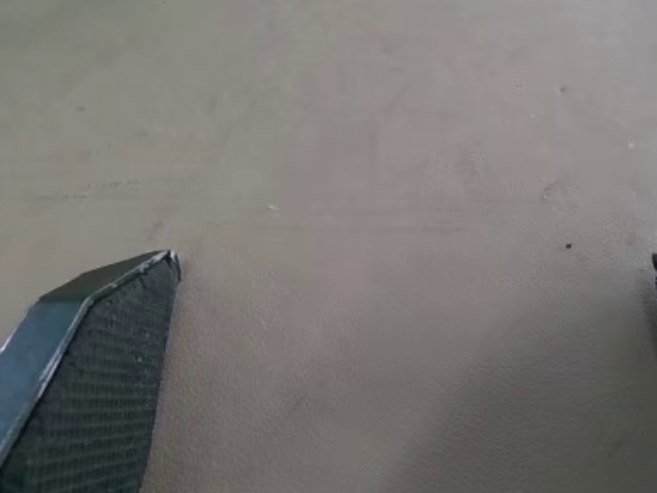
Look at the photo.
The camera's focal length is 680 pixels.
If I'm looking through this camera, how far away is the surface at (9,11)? 15.8 cm
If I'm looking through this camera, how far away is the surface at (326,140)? 12.5 cm
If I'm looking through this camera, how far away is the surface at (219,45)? 14.3 cm
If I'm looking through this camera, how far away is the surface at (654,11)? 14.0 cm
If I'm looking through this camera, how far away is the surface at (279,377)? 9.9 cm
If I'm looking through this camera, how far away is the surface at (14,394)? 6.4 cm
